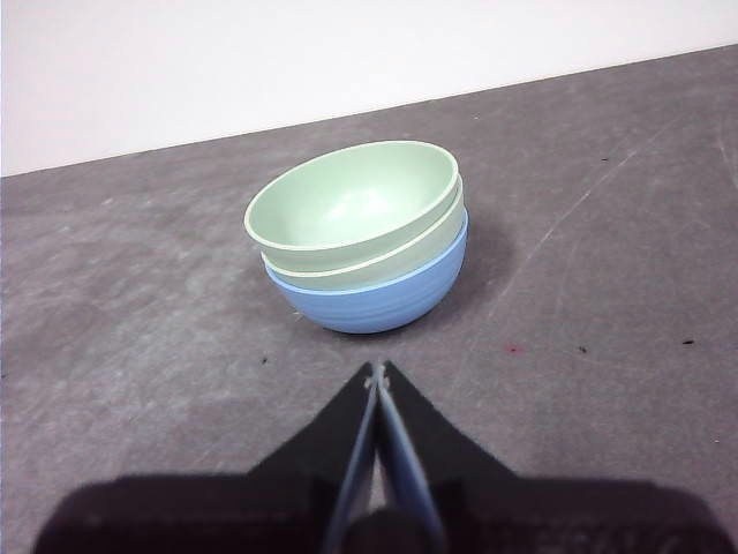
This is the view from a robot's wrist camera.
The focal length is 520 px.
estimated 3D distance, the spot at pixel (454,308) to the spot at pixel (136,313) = 26.1 cm.
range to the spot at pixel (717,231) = 34.8 cm.
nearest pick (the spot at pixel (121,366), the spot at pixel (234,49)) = The spot at pixel (121,366).
